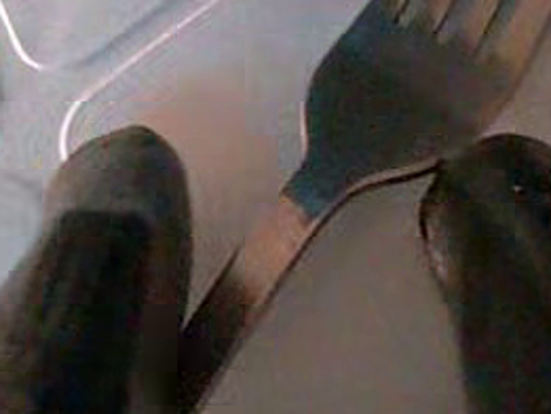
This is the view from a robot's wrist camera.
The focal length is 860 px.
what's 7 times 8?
It's 56.
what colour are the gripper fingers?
They're dark, close to black.
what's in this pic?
A close-up of a metal fork lying diagonally on a pale surface, with a dark gripper finger on either side of it.
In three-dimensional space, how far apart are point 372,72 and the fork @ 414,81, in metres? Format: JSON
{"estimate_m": 0.006}
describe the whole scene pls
A blurry wrist-camera view shows a fork with its tines toward the upper right and its handle running down to the lower left. Two dark, rounded gripper fingers come in from the bottom left and the right edge. The background is a pale greyish surface with bright curved edges at the upper left.
